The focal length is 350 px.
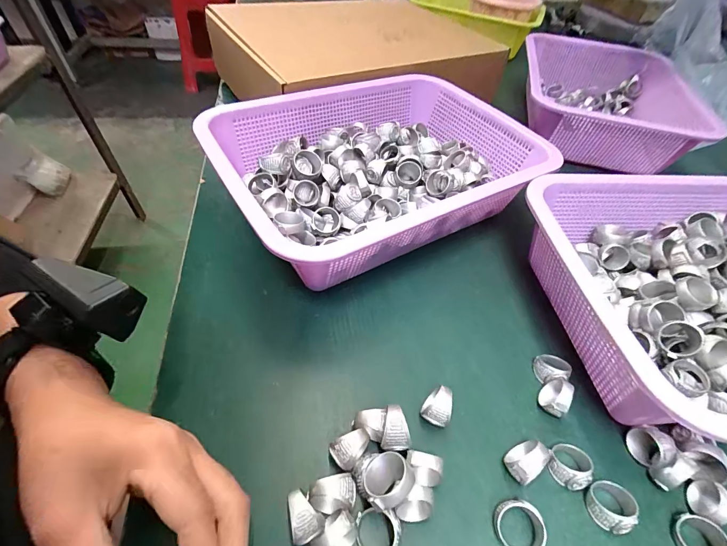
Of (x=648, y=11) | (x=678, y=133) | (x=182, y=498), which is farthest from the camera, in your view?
(x=648, y=11)

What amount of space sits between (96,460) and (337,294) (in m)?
0.193

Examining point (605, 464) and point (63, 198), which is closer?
point (605, 464)

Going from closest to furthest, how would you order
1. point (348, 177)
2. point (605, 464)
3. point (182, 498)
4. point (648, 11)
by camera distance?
1. point (182, 498)
2. point (605, 464)
3. point (348, 177)
4. point (648, 11)

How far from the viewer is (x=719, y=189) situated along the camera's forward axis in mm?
333

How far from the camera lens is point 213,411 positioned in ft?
0.774

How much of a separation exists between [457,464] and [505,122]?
344mm

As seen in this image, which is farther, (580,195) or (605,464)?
(580,195)

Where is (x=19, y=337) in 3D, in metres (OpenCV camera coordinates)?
(-0.188, 0.035, 0.191)

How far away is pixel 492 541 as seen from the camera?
0.203 meters

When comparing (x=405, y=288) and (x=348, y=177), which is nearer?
(x=405, y=288)

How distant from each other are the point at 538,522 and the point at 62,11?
9.052 feet

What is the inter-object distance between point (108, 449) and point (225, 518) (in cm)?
5.8

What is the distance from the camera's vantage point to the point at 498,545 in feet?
0.662

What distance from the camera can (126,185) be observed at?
1212 mm

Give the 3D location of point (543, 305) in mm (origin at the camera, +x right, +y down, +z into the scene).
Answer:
(162, 30, 315)

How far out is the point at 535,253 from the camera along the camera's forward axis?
320mm

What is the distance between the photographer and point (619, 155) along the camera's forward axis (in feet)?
1.499

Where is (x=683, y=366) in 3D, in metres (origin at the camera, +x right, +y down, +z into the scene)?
(0.233, 0.068, 0.254)

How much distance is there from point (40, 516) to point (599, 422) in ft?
1.047

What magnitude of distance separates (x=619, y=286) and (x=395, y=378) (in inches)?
8.58

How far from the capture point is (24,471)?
14.6cm

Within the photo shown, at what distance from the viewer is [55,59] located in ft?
2.905
